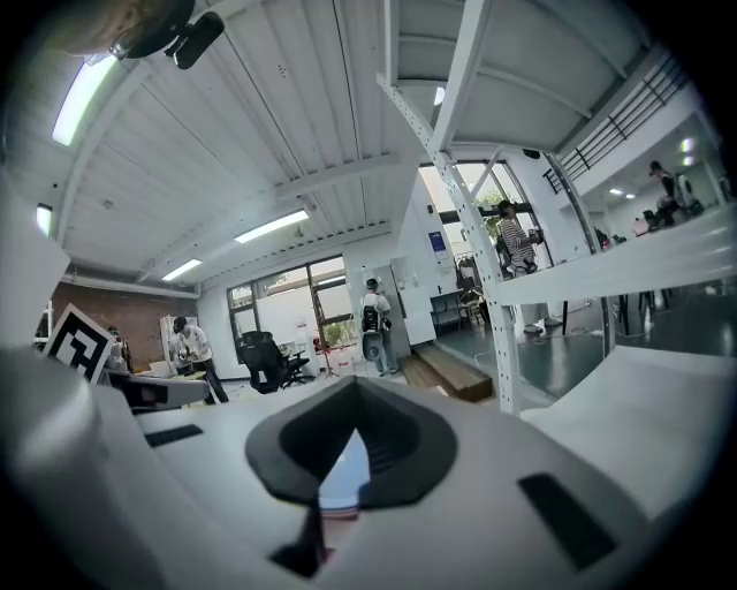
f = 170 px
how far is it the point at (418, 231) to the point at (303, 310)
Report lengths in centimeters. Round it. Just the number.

326

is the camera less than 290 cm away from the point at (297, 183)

yes

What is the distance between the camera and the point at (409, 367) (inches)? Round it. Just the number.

95

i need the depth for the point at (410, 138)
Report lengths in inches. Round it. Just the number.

58

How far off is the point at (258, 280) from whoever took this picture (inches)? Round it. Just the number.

166

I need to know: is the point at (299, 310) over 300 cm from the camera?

yes

